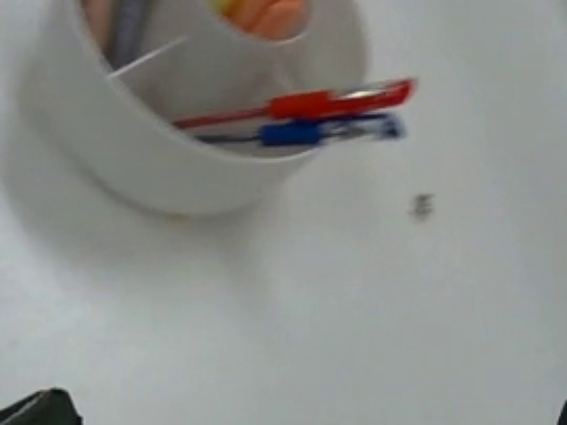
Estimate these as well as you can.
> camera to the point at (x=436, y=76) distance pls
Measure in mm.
Close to 571 millimetres.
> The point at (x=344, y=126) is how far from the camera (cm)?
About 40.1 centimetres.
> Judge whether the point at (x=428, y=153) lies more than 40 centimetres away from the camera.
Yes.
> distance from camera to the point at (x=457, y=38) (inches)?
23.4 inches from the camera.
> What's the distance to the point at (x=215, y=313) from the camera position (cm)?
Somewhere near 42.8 centimetres.
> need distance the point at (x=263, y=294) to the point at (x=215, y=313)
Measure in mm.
Close to 31 millimetres.
